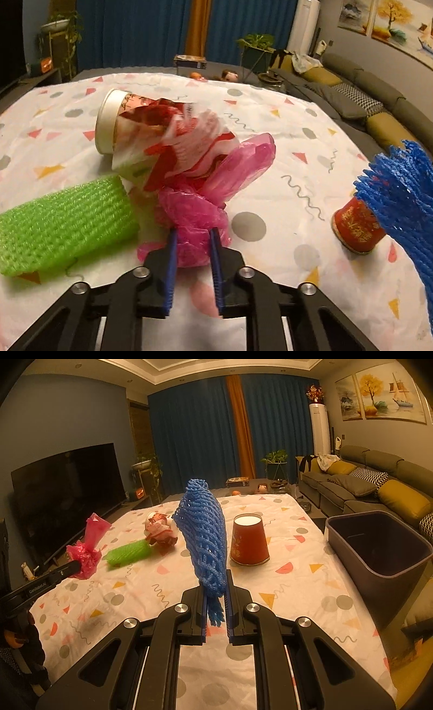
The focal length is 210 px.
**Question:** How far does the crumpled pink plastic bag at (196, 213) lie from the point of view of this shot (centimeters)? Reply in plain English.
**Answer:** Roughly 11.9 cm.

**Question:** Guess how far point (138, 33) is from the lens. I need it in centimeters. Reply in plain English.
**Answer:** 221.7 cm, roughly.

**Question:** Which is farther away in this picture, point (209, 76) or point (218, 324)? Reply in plain English.
**Answer:** Point (209, 76) sits farther back.

**Question:** What's nearer the camera in this picture, point (239, 57) or point (324, 274)? Reply in plain English.
**Answer:** That's point (324, 274).

**Question:** From where this photo was taken, how far away is point (112, 22) (centimeters)? Reply in plain English.
**Answer:** 197.3 cm or so.

**Question:** Quick one: depth of point (77, 297) (centimeters)? Reply in plain English.
**Answer:** It's 5.1 cm away.

